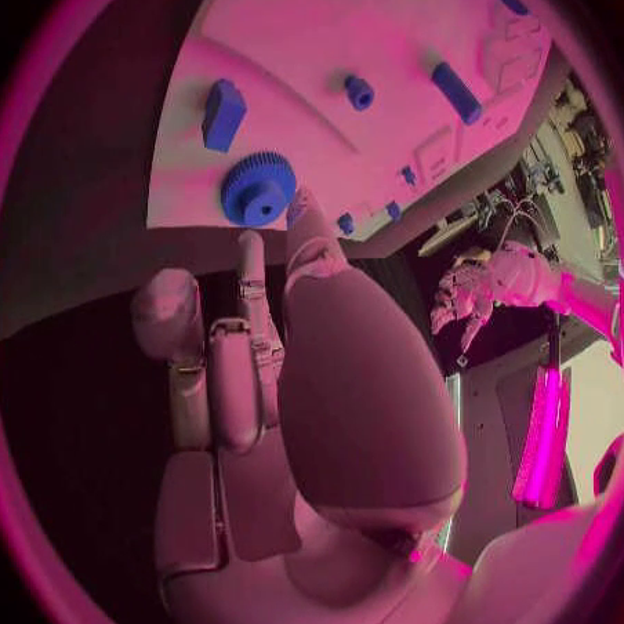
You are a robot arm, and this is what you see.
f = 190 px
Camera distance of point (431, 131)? From the lens, point (431, 131) is about 140 mm away.
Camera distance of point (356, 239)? From the lens, point (356, 239) is about 377 mm away.
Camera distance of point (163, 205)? From the lens, point (163, 205) is about 100 mm away.
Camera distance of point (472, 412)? From the lens, point (472, 412) is about 1444 mm away.
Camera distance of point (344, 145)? From the lens, point (344, 145) is about 133 mm away.
